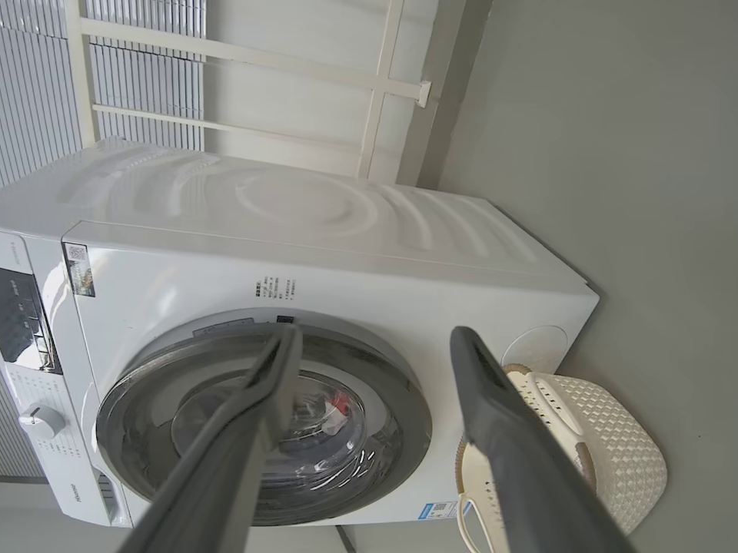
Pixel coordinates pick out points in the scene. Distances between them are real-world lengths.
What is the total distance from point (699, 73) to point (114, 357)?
2.509 ft

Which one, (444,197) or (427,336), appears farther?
(444,197)

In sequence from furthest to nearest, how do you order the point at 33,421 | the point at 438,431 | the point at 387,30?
the point at 387,30 > the point at 438,431 > the point at 33,421

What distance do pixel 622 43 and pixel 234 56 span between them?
0.870 meters

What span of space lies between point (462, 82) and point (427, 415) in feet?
2.813

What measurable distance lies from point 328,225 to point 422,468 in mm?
457

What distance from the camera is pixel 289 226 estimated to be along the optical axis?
1.663 ft

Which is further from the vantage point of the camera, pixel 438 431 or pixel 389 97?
pixel 389 97

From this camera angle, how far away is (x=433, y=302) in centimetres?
47.9

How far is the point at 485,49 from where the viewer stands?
929 millimetres

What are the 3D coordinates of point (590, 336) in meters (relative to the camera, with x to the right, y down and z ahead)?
(0.323, 0.088, 0.559)

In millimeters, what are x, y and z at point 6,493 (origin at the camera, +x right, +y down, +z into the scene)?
(-1585, 951, 1563)

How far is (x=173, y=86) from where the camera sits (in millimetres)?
1035

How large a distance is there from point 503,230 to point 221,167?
0.501m

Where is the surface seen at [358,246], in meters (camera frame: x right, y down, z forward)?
(-0.014, -0.038, 0.494)

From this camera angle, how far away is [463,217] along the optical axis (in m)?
0.680

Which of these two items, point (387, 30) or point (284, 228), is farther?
point (387, 30)

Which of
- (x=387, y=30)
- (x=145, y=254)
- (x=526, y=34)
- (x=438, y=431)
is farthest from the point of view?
(x=387, y=30)

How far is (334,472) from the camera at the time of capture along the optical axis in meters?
0.638

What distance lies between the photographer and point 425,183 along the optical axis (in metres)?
1.112

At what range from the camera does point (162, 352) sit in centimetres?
41.8

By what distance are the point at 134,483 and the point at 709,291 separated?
78.0 cm

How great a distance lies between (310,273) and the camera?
432 mm
